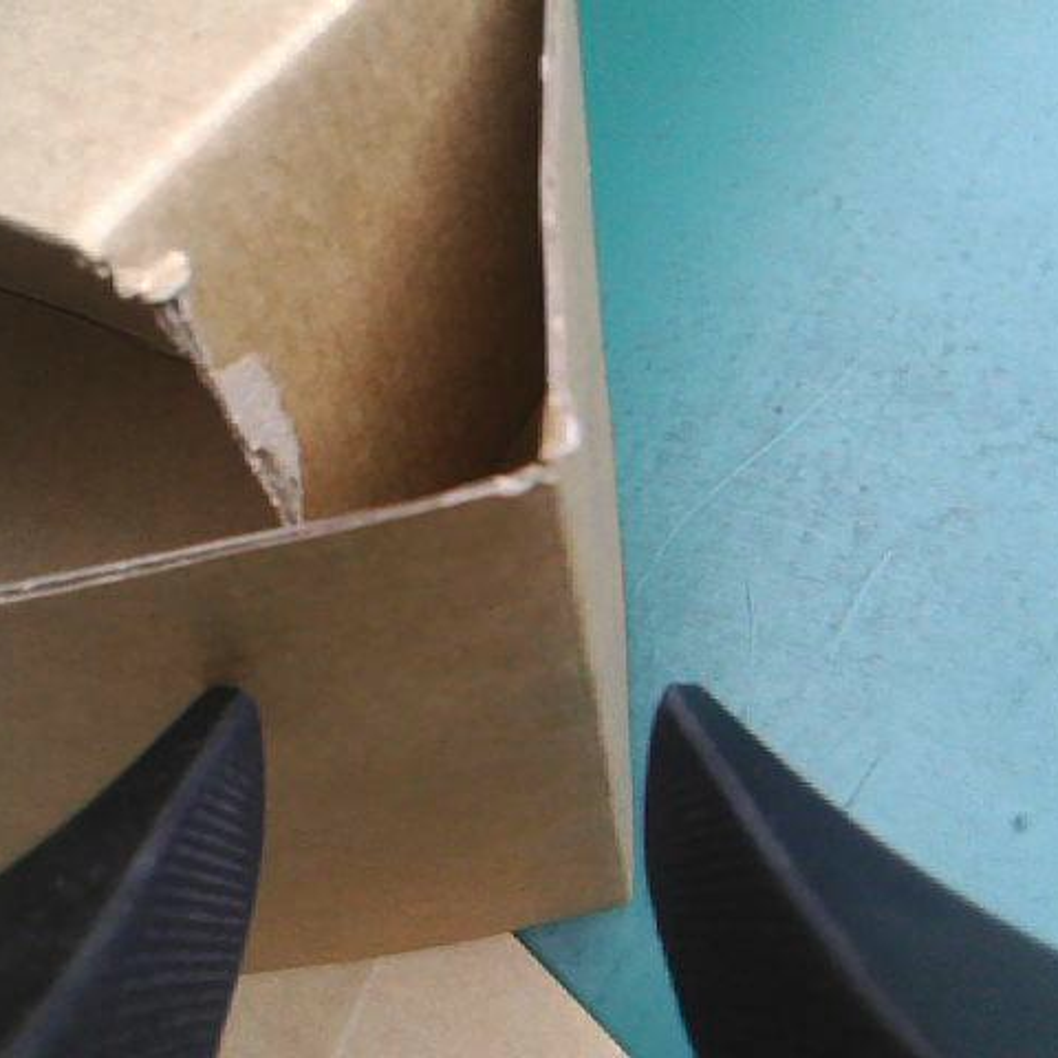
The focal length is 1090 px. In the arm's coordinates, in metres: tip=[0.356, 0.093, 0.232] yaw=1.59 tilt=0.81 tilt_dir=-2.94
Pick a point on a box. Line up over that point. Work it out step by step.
Box: pixel (23, 219)
Where the gripper would land: (509, 830)
Gap right in the picture ≈ -0.038 m
Gap up in the picture ≈ 0.049 m
Picture right, in the arm's axes = (cos(yaw), sin(yaw)) = (cos(1.59), sin(1.59)) = (-0.019, 1.000)
Picture up, in the arm's axes = (-sin(yaw), cos(yaw)) = (-1.000, -0.019)
Move = gap right · picture right + gap up · picture up = -0.038 · (-0.019, 1.000) + 0.049 · (-1.000, -0.019) = (-0.048, -0.039) m
Goal = tip + move = (0.356, 0.093) + (-0.048, -0.039) = (0.308, 0.054) m
Distance to move = √((-0.048)² + (-0.039)²) = 0.062 m
Lined up already (within 0.02 m)? 0.062 ≥ 0.02, so no
